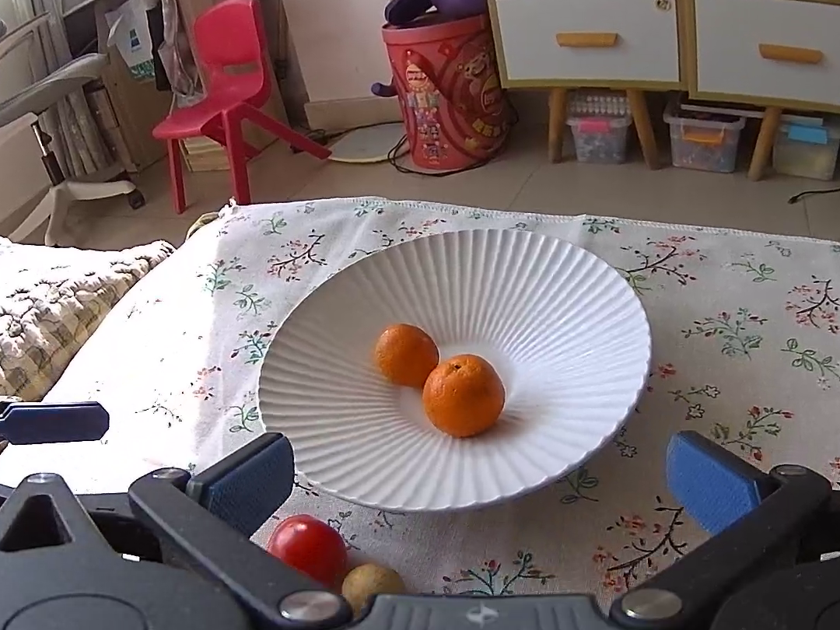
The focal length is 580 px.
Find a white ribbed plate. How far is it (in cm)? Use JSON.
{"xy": [533, 304], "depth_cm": 34.9}
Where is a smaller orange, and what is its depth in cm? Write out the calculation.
Position in the image: (404, 354)
Opposite edges: (389, 379), (421, 330)
Apparent size = sqrt((421 - 389)^2 + (379 - 330)^2) = 59 px
Real size ≈ 3.3 cm
Distance = focal length * real size / apparent size = 580 * 3.3 / 59 = 32.4 cm
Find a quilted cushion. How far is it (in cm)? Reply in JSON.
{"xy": [19, 308], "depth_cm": 39.7}
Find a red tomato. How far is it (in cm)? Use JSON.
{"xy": [305, 543], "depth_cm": 23.3}
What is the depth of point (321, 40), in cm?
158.4
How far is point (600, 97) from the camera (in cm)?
115.3
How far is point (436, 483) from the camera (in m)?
0.247
